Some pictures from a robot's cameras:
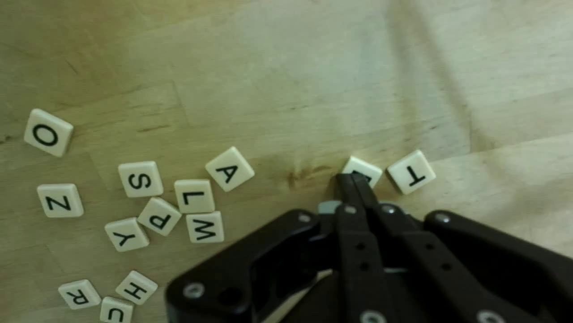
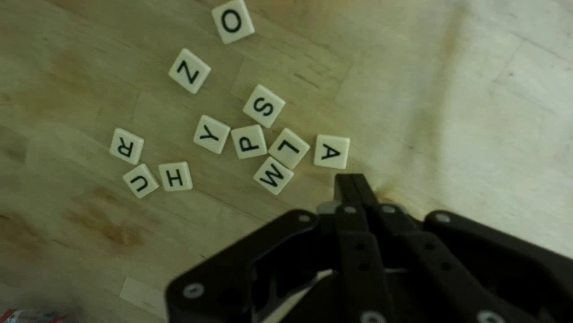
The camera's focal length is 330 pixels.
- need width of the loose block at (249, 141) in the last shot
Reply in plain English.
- Looks like 0.019 meters.
